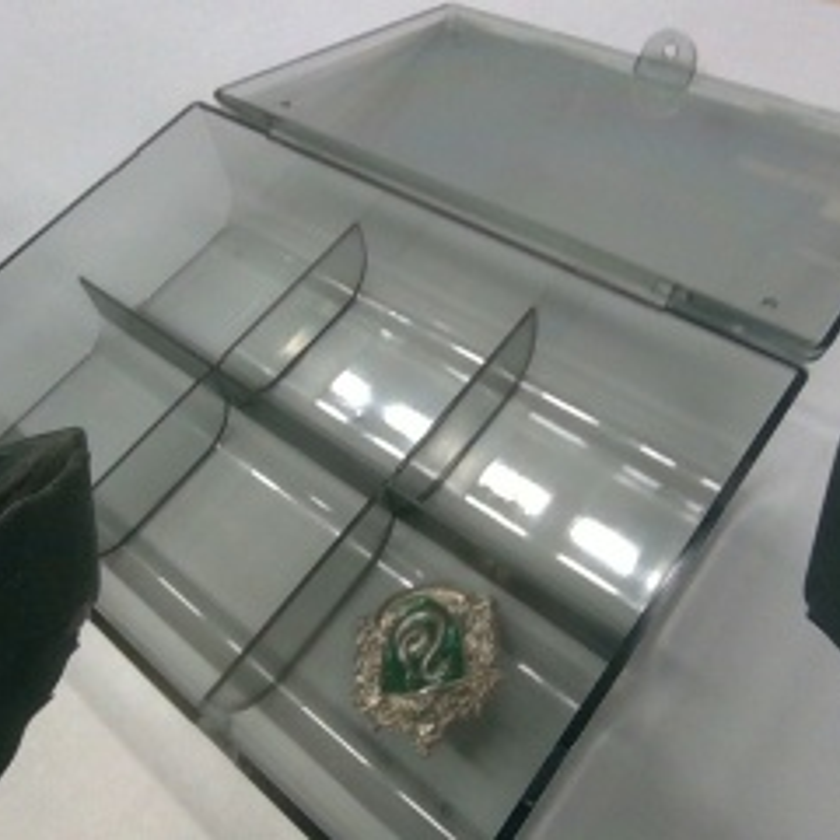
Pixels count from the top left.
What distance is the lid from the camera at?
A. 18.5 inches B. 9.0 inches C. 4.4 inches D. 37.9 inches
B
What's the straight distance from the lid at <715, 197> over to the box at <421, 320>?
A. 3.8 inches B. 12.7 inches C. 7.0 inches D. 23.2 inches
A
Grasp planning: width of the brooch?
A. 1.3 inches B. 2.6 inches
A
